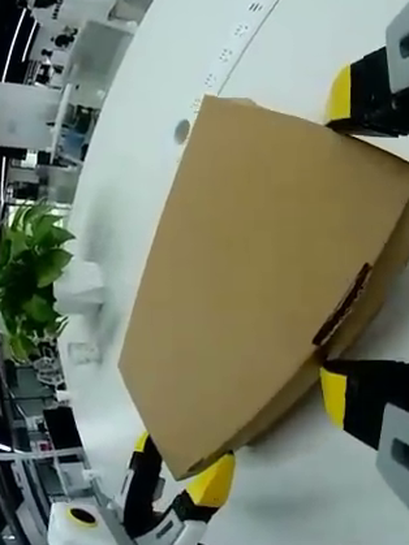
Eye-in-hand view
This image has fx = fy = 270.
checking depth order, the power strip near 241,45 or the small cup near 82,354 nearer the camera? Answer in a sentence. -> The power strip is the nearer one.
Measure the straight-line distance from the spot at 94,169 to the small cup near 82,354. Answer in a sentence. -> I get 55.4 cm.
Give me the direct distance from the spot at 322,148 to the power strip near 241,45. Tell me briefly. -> Looks like 27.8 cm.
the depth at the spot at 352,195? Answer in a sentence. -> I'd say 8.8 cm.
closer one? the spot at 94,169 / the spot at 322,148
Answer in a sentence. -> That would be the spot at 322,148.
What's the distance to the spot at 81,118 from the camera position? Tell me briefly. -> Approximately 332.5 cm.
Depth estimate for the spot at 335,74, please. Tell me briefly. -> Somewhere near 16.9 cm.
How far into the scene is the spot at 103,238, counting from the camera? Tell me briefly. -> Approximately 64.7 cm.
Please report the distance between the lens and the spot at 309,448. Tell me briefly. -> Roughly 19.9 cm.
